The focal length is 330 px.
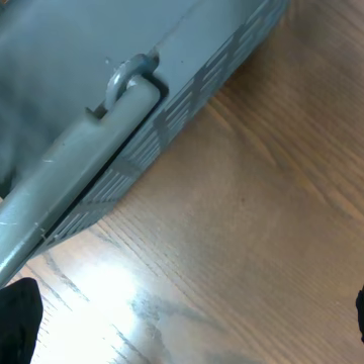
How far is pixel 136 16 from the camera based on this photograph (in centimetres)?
38.4

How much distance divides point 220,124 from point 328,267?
20.3 centimetres

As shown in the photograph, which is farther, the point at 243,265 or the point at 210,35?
the point at 243,265

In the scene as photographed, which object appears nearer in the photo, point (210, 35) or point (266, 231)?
point (210, 35)

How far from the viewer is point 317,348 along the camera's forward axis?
356 millimetres

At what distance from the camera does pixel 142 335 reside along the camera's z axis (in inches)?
13.92

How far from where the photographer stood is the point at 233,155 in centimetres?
37.1

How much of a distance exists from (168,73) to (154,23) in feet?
0.851

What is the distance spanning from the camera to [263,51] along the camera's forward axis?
1.255 ft

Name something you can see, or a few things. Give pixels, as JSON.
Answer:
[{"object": "grey mesh basket", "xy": [73, 152]}]

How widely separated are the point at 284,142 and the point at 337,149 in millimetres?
64

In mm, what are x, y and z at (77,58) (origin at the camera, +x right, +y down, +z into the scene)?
(-119, -142, 380)

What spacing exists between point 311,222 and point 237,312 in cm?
13.0

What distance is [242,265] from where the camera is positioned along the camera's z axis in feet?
1.186

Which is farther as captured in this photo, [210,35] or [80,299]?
[80,299]

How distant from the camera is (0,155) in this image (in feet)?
1.215

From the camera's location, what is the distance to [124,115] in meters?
0.145

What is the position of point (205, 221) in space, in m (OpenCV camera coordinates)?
(0.027, 0.043, 0.365)
